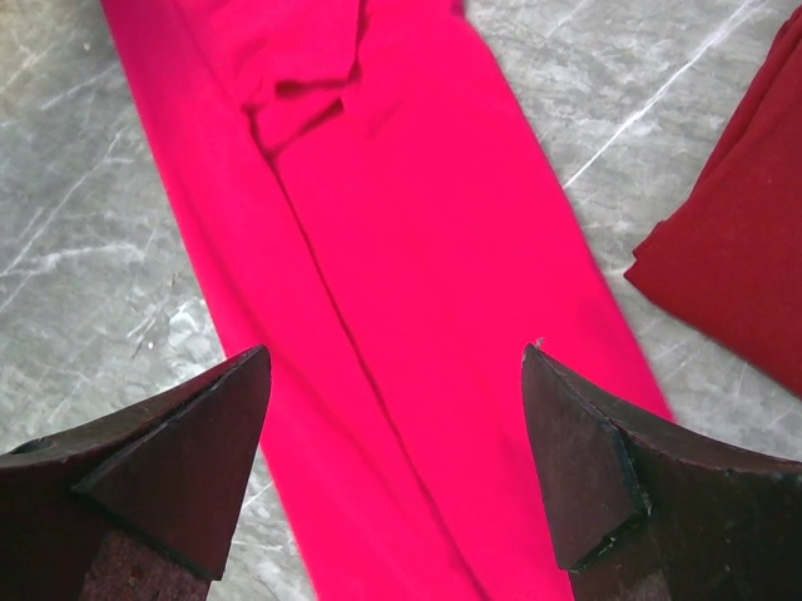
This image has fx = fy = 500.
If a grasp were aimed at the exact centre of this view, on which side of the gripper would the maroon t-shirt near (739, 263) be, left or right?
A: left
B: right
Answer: B
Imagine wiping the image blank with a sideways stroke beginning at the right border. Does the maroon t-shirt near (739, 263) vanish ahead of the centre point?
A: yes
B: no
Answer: A
